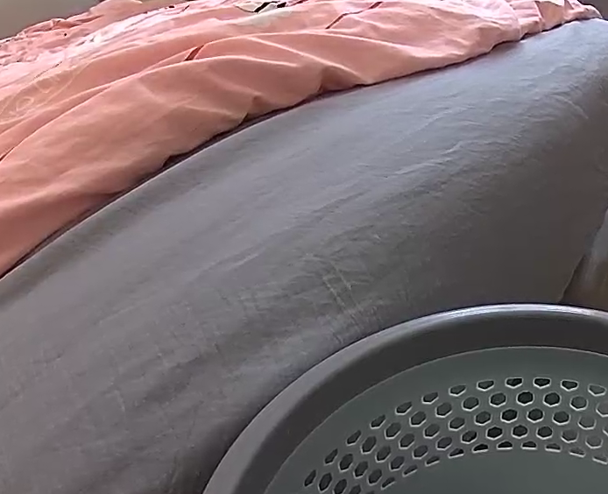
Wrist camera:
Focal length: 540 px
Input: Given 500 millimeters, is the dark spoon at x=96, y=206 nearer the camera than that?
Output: There isn't a dark spoon in this view.
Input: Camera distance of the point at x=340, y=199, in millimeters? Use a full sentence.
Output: In this image, the depth of the point at x=340, y=199 is roughly 328 millimeters.
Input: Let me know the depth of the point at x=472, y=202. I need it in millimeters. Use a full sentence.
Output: Judging by eye, the point at x=472, y=202 is 371 millimeters from the camera.
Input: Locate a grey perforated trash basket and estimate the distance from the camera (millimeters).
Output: x=476, y=344, 237 millimeters
